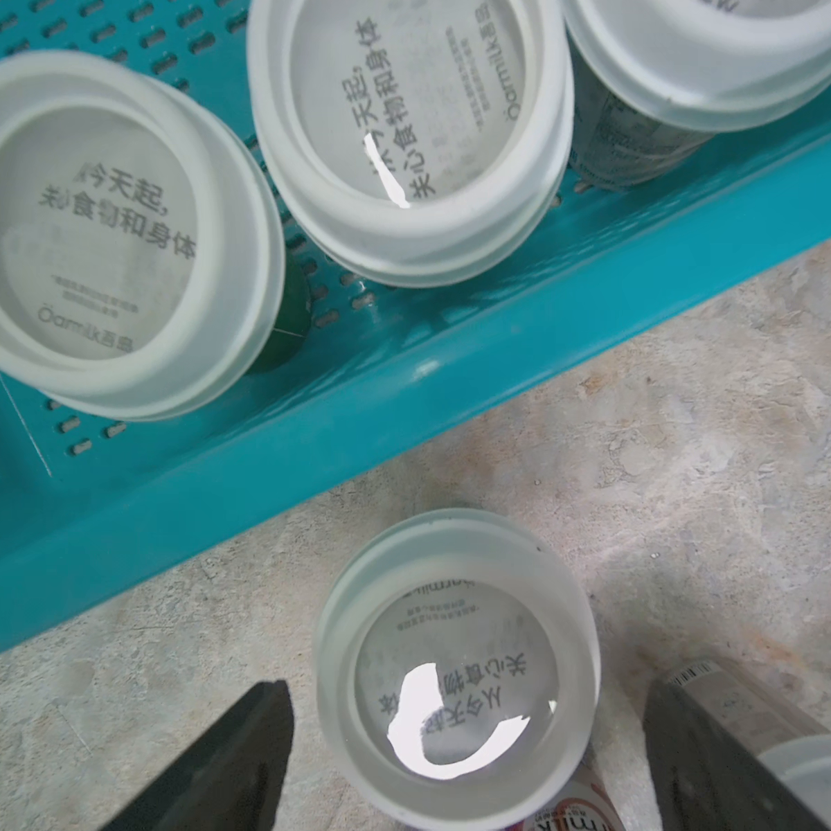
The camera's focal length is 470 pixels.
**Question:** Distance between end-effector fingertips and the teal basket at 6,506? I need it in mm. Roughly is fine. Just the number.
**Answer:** 179

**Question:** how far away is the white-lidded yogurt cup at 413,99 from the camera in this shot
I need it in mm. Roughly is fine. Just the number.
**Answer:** 99

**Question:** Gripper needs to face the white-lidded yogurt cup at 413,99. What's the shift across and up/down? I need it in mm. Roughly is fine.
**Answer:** 13 left / 103 up

